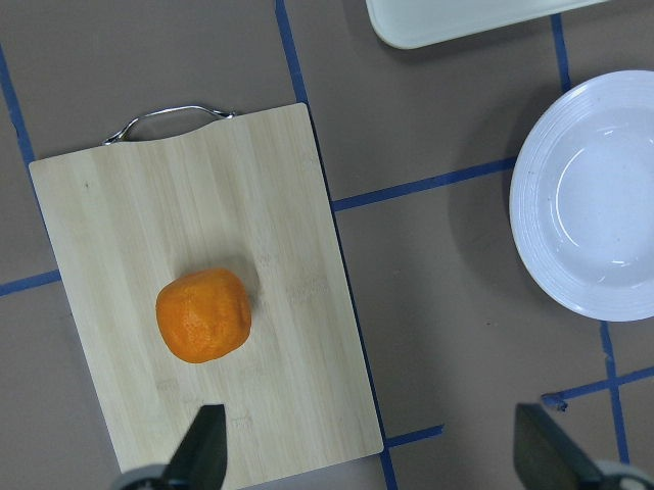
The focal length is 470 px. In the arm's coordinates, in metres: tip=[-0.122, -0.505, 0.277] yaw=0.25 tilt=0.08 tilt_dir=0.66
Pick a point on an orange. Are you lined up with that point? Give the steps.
Orange: at (204, 314)
Spot straight below the gripper: (322, 286)
Offset right in the picture ~ -0.093 m
Offset up in the picture ~ -0.007 m
Picture right, in the arm's axes = (cos(yaw), sin(yaw)) = (cos(0.25), sin(0.25)) = (0.969, 0.247)
Picture up, in the arm's axes = (-sin(yaw), cos(yaw)) = (-0.247, 0.969)
Move = offset right * picture right + offset up * picture up = -0.093 * (0.969, 0.247) + (-0.007) * (-0.247, 0.969) = (-0.088, -0.030) m
New position = tip + move = (-0.122, -0.505) + (-0.088, -0.030) = (-0.210, -0.535) m
Distance to move = sqrt((-0.088)**2 + (-0.030)**2) = 0.093 m
Lined up (within 0.02 m)? 0.093 >= 0.02, so no
